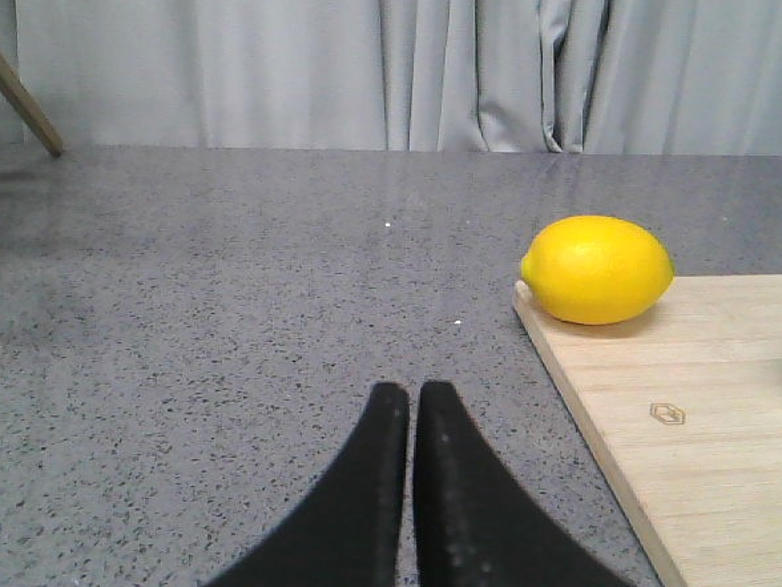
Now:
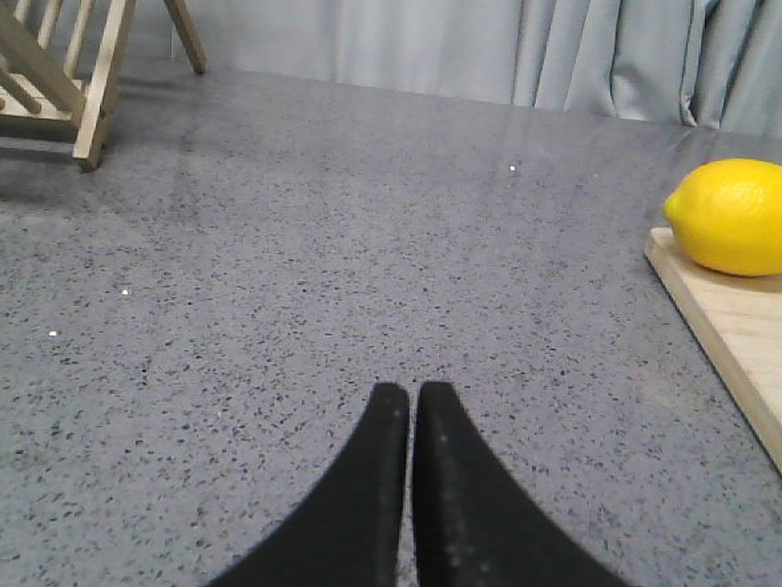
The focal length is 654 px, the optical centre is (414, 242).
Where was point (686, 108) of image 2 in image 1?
[550, 137]
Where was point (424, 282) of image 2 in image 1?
[298, 376]
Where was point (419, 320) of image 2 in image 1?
[292, 423]
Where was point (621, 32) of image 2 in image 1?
[481, 72]
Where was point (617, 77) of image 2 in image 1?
[484, 114]
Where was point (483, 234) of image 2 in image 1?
[358, 309]
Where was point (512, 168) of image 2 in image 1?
[387, 225]
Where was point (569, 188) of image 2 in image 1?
[443, 240]
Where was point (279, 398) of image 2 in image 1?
[142, 549]
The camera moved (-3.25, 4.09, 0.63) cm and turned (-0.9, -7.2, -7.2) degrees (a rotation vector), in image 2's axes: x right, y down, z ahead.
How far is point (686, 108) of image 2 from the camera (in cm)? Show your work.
In image 1: (550, 137)
Lens distortion: small
With the camera's turn undone = (550, 137) rotated by (0.9, 7.2, 7.2) degrees = (652, 146)
Shift in y = 146 − 108 = 38 px
Pixels from centre = 146 − 242 = -96 px
Depth = (focal length × move down − pixels from centre × move ahead) / shift = (654 × 4.09 − (-96) × 0.63) / 38 = (2674.86 − (-60.48)) / 38 = 2735.34 / 38 = 72.0 cm
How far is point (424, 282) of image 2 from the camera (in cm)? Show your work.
In image 1: (298, 376)
Lens distortion: small
With the camera's turn undone = (298, 376) rotated by (0.9, 7.2, 7.2) degrees = (366, 353)
Shift in y = 353 − 282 = 71 px
Pixels from centre = 353 − 242 = 111 px
Depth = (focal length × move down − pixels from centre × move ahead) / shift = (654 × 4.09 − 111 × 0.63) / 71 = (2674.86 − 69.93) / 71 = 2604.93 / 71 = 36.7 cm
